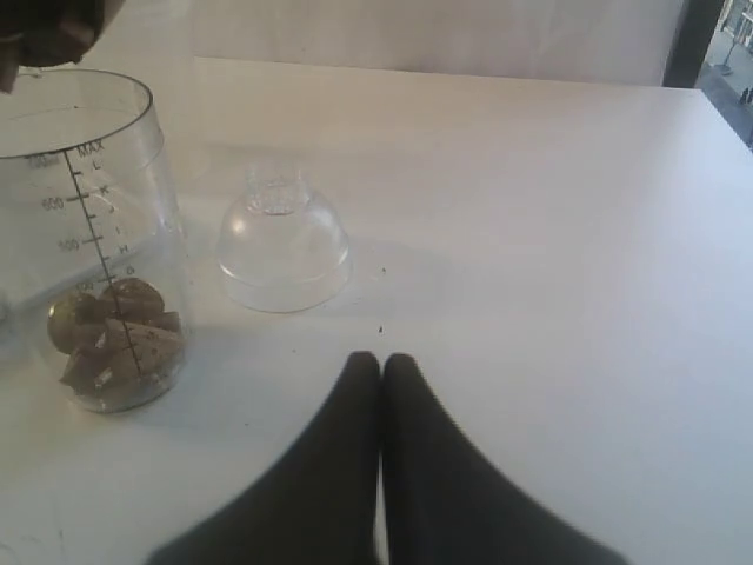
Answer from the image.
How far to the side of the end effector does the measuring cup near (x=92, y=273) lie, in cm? Left 11.6 cm.
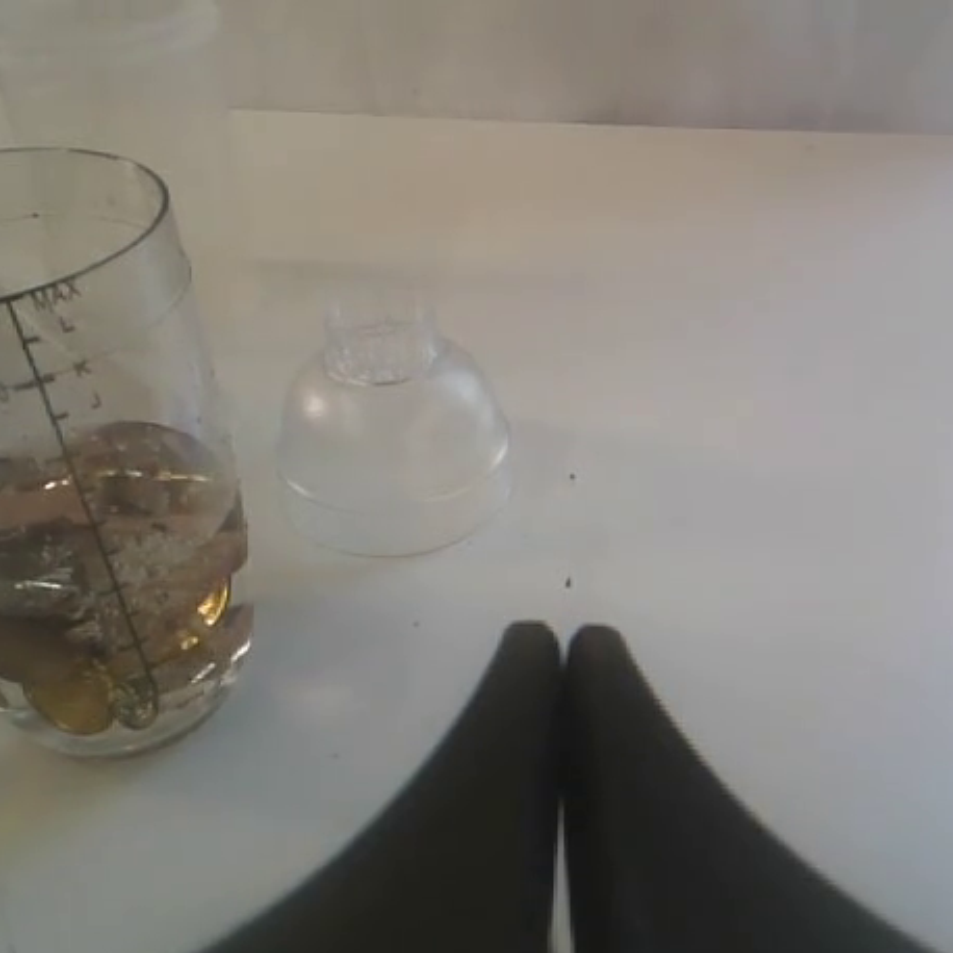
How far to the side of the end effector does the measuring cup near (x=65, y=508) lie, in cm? Left 11.2 cm.
